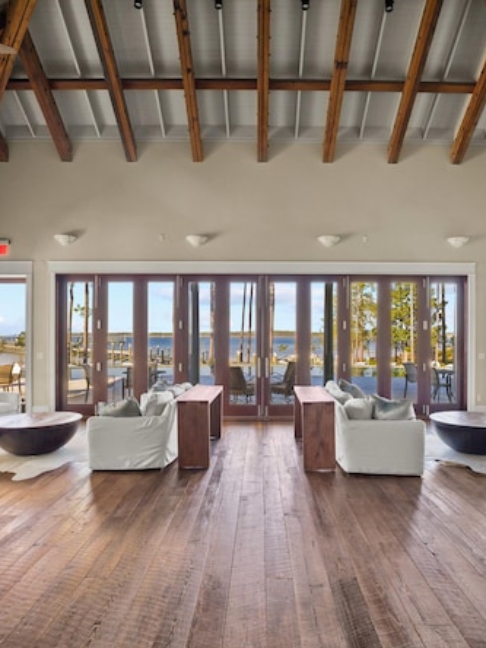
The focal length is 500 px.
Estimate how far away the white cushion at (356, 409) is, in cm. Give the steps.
Opposite edges: (343, 408), (373, 408)
Real span ≈ 30.3 cm
Span in pixels = 373 - 343 = 30 px
Distance from the camera = focal length × real span / span in pixels = 500 × 30.3 / 30 = 505.0 cm
